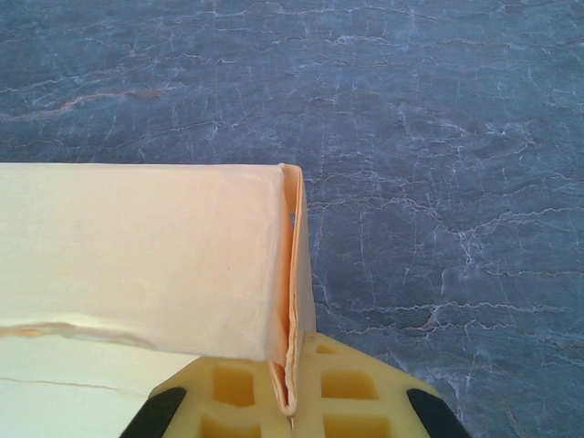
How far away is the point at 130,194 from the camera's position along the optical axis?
93mm

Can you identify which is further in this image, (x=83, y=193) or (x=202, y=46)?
(x=202, y=46)

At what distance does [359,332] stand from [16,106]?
0.311m

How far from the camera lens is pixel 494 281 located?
0.176 meters

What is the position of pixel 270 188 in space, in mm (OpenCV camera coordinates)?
(-6, -7, 91)

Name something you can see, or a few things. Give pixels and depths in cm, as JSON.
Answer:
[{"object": "paper box", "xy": [137, 255], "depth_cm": 8.6}]

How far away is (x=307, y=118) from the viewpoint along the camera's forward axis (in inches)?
9.51

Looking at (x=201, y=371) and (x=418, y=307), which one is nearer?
(x=201, y=371)

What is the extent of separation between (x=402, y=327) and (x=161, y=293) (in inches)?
4.96

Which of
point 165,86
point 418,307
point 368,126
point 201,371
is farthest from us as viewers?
point 165,86

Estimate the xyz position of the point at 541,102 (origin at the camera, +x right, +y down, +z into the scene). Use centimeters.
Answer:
(15.8, -7.3, 22.7)

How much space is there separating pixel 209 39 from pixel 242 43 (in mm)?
30

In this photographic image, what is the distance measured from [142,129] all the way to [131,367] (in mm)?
166

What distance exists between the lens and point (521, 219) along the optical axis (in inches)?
7.49

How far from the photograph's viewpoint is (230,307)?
0.256 feet

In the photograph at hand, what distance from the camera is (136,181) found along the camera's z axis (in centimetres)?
9.5

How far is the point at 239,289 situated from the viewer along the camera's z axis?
0.262 ft

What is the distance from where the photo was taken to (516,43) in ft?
0.840
